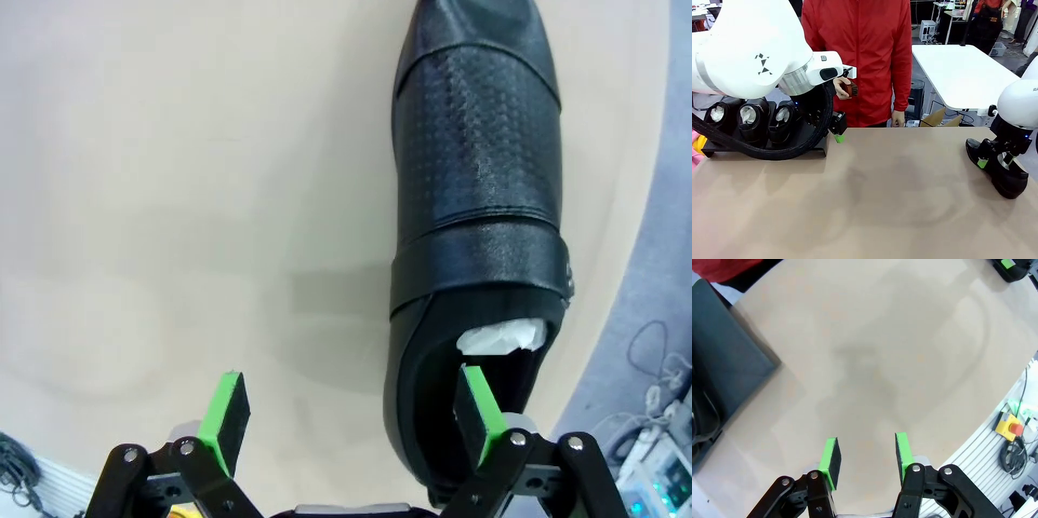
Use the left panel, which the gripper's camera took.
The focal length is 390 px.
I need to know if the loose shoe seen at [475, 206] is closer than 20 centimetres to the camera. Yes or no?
Yes.
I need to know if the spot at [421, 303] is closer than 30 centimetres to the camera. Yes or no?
Yes.
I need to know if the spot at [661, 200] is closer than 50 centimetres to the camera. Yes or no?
No.
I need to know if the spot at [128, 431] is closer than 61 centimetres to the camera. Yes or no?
Yes.
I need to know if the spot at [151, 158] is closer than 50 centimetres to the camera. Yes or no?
Yes.
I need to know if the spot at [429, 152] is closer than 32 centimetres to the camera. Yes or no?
Yes.
